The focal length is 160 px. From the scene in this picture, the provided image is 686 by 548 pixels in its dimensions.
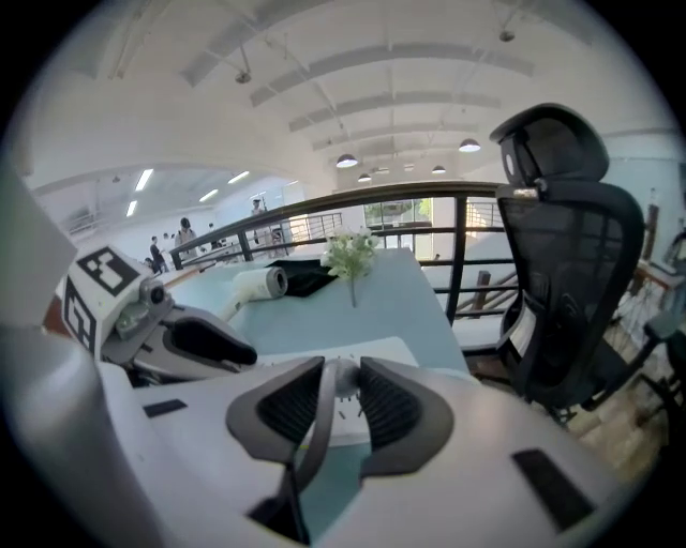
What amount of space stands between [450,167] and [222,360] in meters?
7.182

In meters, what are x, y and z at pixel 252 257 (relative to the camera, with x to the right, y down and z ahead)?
(-0.724, -0.140, 1.158)

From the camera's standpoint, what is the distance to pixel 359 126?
11.963 ft

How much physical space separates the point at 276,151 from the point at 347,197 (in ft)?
13.663

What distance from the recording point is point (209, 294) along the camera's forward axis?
17.43 inches

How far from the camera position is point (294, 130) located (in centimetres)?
335.7

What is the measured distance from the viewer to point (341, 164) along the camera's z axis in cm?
342.5

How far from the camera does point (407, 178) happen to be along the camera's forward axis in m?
5.293

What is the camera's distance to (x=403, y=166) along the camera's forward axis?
16.568ft

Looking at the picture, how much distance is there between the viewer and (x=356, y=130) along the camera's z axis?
3774mm

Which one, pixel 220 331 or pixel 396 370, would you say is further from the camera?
pixel 220 331

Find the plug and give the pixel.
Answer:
(345, 375)

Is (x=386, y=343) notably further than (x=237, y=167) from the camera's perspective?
No

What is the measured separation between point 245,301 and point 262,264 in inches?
16.16

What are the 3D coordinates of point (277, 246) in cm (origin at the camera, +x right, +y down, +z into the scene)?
(-47.8, -20.0, 107.3)

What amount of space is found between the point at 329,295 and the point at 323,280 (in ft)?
0.219

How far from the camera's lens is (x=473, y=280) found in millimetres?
2071

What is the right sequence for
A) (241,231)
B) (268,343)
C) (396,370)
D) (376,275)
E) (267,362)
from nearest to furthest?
(396,370) < (267,362) < (268,343) < (376,275) < (241,231)
